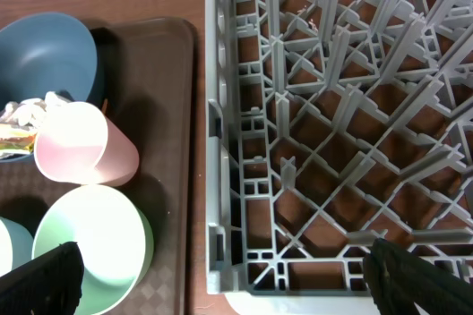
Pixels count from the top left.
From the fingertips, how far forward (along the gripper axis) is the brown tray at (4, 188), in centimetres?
About 24.7 cm along the axis.
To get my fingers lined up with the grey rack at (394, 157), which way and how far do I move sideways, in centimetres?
My estimate is 16.7 cm to the right.
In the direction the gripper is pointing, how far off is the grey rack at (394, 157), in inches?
Approximately 7.2 in.
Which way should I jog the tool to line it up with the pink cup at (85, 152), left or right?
Hmm, left.
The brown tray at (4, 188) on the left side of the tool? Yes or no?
Yes
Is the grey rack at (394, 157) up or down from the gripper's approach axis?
To aim directly at the grey rack at (394, 157), the end effector must shift, in its own frame, down.
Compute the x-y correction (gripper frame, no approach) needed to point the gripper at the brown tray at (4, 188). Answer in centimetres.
The gripper should go 27.8 cm to the left and 11.6 cm down.
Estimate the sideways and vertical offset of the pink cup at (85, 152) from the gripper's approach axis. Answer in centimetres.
To line the gripper up with the pink cup at (85, 152) in its own frame, it should move 13.9 cm to the left and 4.6 cm down.
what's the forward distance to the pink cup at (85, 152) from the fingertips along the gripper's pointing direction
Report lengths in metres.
Roughly 0.201 m ahead of the tips.
